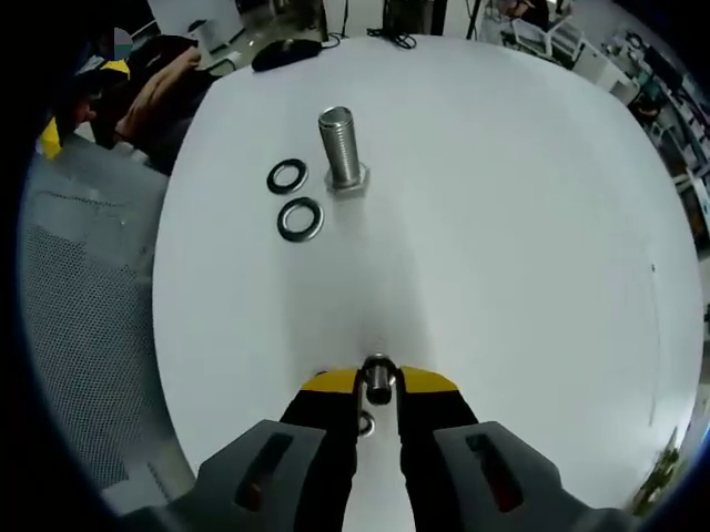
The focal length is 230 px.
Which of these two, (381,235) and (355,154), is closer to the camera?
(355,154)

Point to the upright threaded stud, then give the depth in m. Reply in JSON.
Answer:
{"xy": [340, 147], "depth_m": 0.123}

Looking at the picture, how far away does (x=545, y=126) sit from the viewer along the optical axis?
19.4cm

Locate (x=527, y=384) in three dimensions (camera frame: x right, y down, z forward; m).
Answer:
(0.113, 0.087, 0.127)

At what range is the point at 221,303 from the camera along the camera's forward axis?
150 mm

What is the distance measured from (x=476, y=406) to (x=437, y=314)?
2.83 inches

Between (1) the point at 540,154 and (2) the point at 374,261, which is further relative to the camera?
(1) the point at 540,154

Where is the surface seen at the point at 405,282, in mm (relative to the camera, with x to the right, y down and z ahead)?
(22, 11, 150)

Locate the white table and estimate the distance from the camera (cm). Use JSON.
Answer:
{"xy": [521, 222], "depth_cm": 16.0}

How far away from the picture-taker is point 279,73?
0.767 feet

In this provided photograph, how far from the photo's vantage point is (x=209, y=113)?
22.1 cm

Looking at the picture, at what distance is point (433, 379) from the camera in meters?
0.088

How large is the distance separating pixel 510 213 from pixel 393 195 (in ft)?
0.315

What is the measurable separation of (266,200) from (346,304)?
0.347 feet

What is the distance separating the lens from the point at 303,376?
0.136 m

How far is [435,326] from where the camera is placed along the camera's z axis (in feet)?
0.467

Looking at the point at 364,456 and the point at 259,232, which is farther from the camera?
the point at 259,232

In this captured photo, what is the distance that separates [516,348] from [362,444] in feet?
0.407

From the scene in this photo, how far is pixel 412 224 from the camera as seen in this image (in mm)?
161
